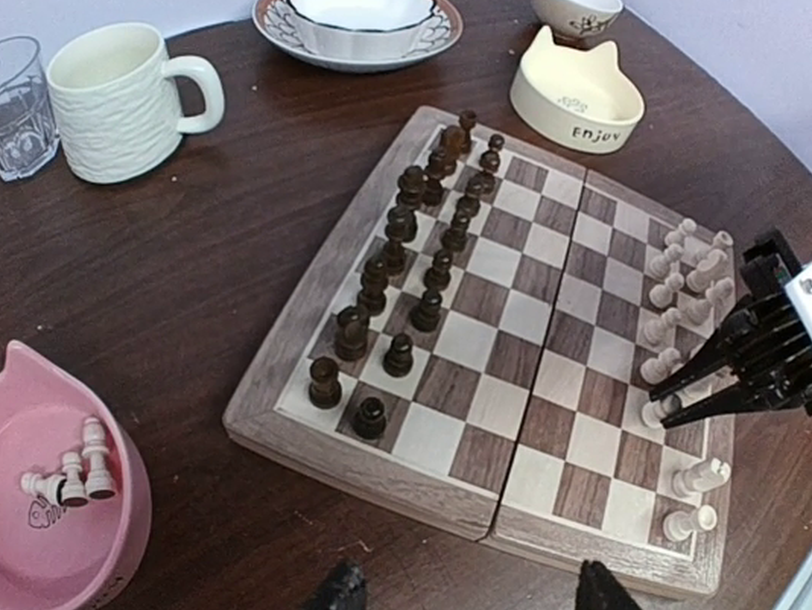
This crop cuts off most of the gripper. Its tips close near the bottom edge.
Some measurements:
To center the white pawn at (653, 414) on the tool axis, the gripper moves 10.7 cm right and 8.2 cm down.
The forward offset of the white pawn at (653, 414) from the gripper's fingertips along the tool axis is 17.6 cm.
